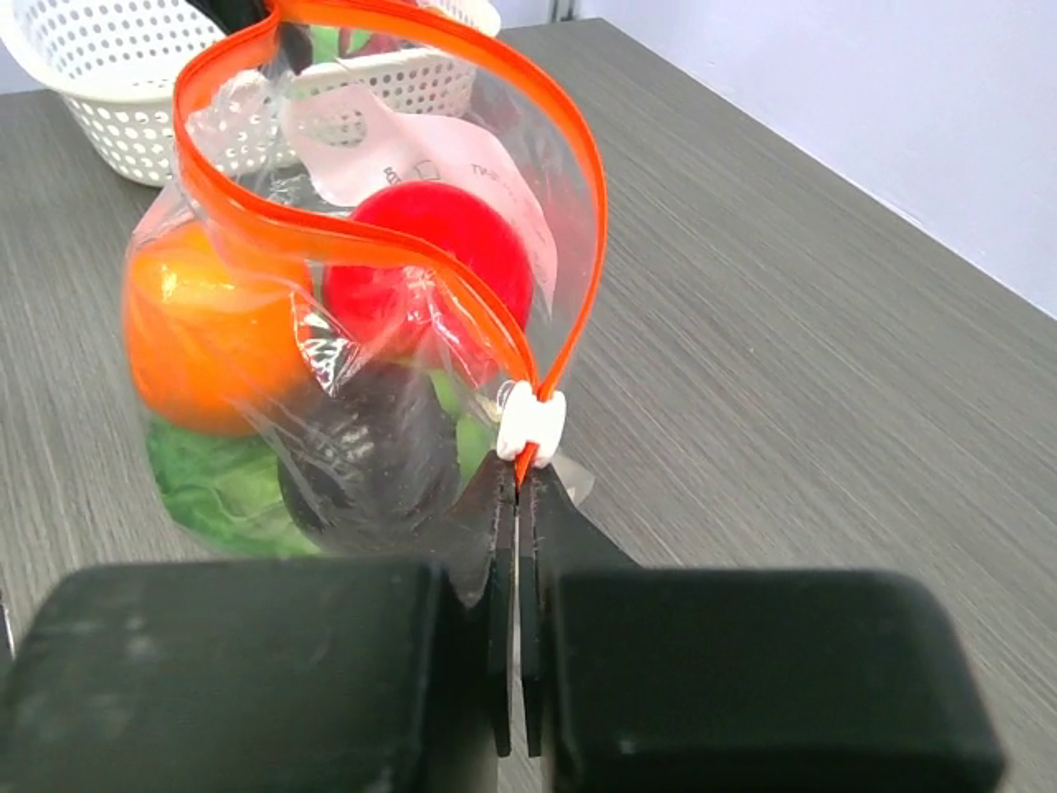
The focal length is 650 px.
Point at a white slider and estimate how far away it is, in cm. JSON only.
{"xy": [530, 420], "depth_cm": 12.9}
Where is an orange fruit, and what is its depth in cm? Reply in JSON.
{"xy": [207, 321], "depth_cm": 19.8}
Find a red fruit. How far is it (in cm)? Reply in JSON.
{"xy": [408, 205], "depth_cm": 23.6}
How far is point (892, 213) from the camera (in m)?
0.588
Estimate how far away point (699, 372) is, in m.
0.427
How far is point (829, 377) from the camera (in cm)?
43.9
